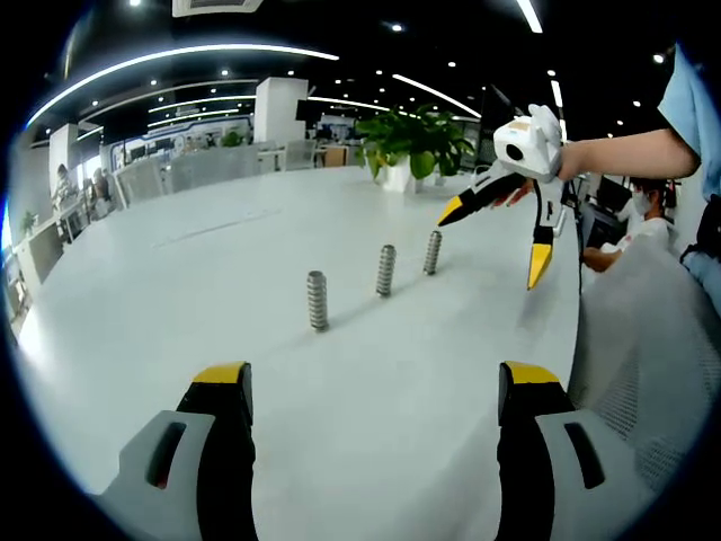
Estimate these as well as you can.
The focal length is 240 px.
**Question:** Give the depth of the surface at [507, 355] relative to the camera.
**Answer:** Somewhere near 18.7 centimeters.

**Question:** closer to camera: the surface at [480, 343] or the surface at [254, 428]?
**Answer:** It looks like the surface at [254, 428] is nearer.

**Question:** Can you see whether the surface at [270, 216] or the surface at [403, 338] is farther from the camera?
**Answer:** That would be the surface at [270, 216].

**Question:** ok so the surface at [346, 417] and the surface at [442, 184], which one is further away from the camera in this shot
**Answer:** The surface at [442, 184] is farther.

